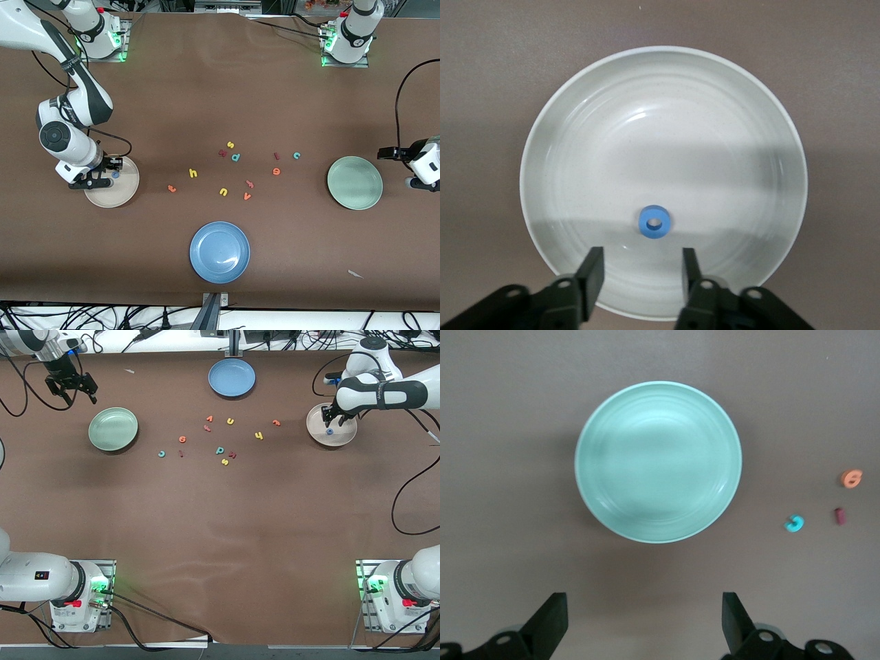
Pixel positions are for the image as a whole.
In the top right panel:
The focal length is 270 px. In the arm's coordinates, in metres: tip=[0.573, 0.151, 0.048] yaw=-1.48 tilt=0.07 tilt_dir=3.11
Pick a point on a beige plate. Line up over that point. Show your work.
Beige plate: at (715, 124)
Where the gripper would land: (647, 232)
Gap right in the picture ~ 0.052 m
Gap up in the picture ~ 0.083 m
Picture right, in the arm's axes = (cos(yaw), sin(yaw)) = (cos(-1.48), sin(-1.48)) = (0.091, -0.996)
Picture up, in the arm's axes = (-sin(yaw), cos(yaw)) = (0.996, 0.091)
Move = gap right * picture right + gap up * picture up = 0.052 * (0.091, -0.996) + 0.083 * (0.996, 0.091) = (0.087, -0.044) m
Target = tip + move = (0.573, 0.151) + (0.087, -0.044) = (0.660, 0.107) m
Length of the move = sqrt(0.087**2 + (-0.044)**2) = 0.097 m
Lined up to begin with (within 0.02 m)? 0.097 >= 0.02, so no
